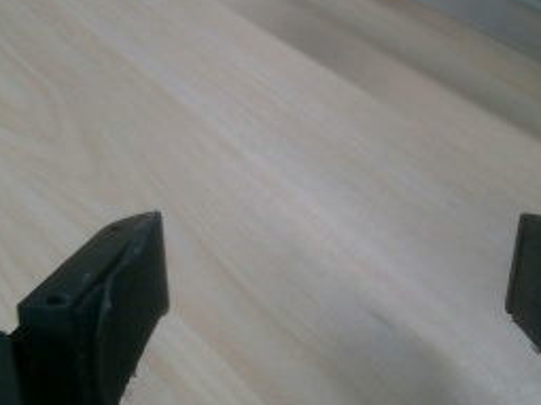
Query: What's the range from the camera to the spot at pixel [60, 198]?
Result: Approx. 0.184 m.
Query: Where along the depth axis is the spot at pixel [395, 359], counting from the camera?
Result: Approx. 0.139 m.
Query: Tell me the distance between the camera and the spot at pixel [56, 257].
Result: Approx. 0.172 m.
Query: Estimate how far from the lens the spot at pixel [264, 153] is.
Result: Approx. 0.180 m.
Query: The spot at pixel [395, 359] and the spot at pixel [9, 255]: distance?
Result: Approx. 0.143 m.
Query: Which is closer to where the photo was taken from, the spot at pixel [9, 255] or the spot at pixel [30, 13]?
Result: The spot at pixel [9, 255].
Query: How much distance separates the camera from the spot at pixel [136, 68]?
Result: Approx. 0.211 m.
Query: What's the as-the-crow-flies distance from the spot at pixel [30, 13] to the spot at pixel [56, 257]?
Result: Approx. 0.142 m.
